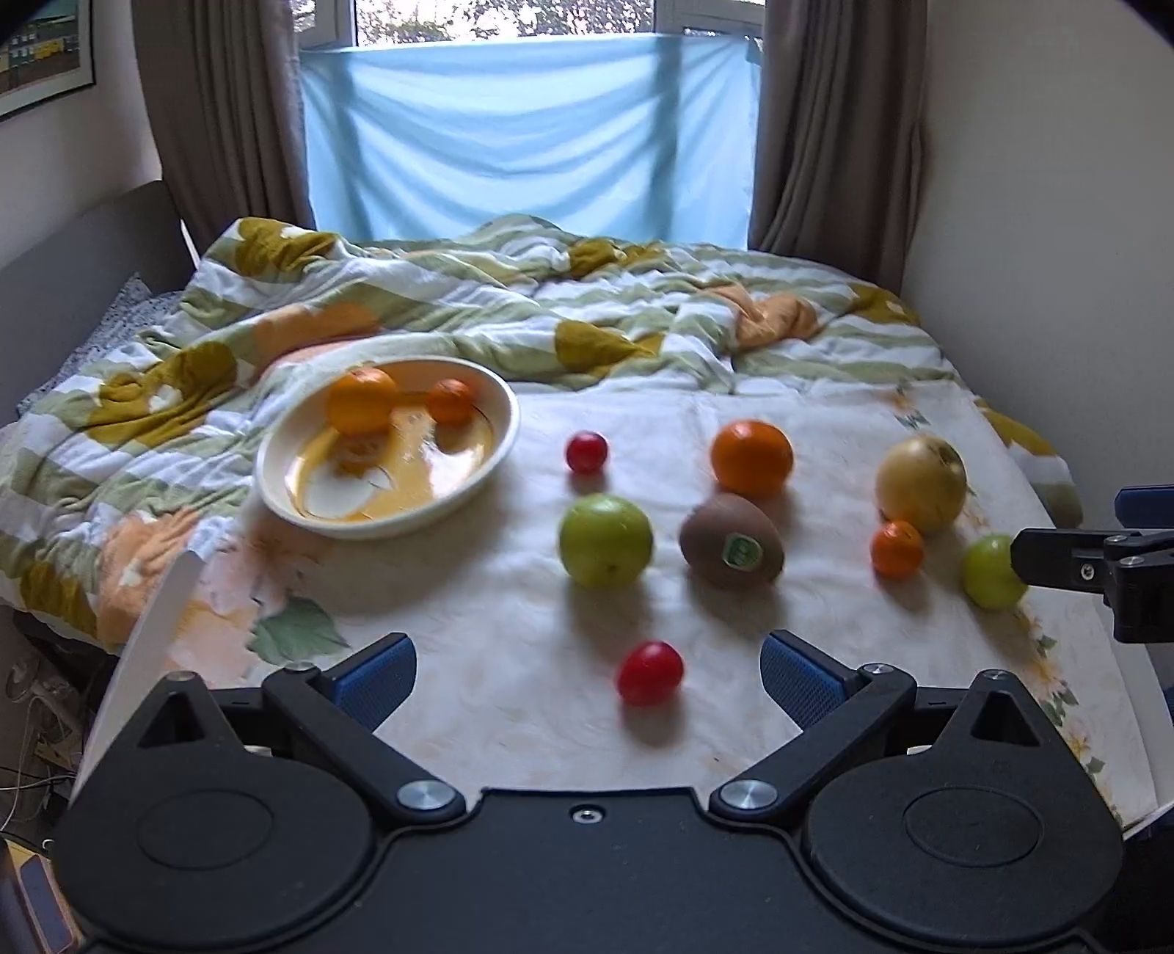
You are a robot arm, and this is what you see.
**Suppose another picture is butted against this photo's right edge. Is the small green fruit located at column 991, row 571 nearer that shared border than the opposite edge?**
yes

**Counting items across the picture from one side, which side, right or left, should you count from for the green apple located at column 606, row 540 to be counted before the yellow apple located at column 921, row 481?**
left

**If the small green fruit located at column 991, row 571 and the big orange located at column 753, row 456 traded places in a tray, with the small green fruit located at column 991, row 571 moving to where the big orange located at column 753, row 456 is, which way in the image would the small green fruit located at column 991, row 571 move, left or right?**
left

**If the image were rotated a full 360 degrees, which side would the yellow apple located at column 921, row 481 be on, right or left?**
right

